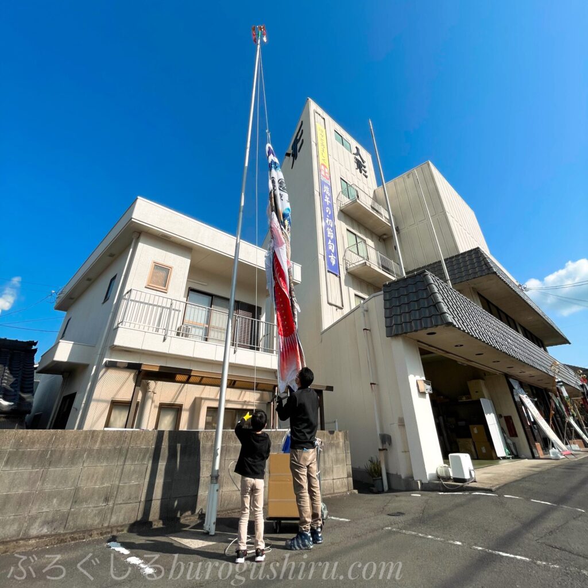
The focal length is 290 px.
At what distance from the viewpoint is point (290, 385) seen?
17.4 ft

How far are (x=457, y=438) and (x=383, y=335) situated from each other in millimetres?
6899

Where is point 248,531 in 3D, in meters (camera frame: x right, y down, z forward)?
(-0.63, 3.29, 4.00)

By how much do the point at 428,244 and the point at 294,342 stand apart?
1293cm

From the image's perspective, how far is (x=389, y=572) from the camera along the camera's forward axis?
262 cm

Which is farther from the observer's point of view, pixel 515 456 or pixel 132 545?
pixel 515 456

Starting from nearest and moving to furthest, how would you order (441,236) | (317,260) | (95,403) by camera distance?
(95,403)
(317,260)
(441,236)

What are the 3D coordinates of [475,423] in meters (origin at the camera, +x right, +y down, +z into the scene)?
(6.87, 4.91, 10.95)

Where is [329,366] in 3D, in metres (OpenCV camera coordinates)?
(1.26, 2.55, 10.15)

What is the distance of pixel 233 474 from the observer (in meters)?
4.78

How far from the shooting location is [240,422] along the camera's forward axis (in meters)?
3.61

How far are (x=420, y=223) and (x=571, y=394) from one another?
14.7 meters

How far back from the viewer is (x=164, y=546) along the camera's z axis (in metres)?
3.28

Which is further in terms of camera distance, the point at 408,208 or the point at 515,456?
the point at 408,208

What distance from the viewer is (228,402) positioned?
8289 mm

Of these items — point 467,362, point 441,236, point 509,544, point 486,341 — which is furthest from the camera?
point 441,236

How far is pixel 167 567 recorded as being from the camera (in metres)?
2.77

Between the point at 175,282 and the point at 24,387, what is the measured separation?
5.10 metres

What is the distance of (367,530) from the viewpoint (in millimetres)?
3785

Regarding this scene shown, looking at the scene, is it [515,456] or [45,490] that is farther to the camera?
[515,456]

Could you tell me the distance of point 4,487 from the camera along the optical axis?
3.20 m

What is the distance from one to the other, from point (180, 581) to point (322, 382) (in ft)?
26.8

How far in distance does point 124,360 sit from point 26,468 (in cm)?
335
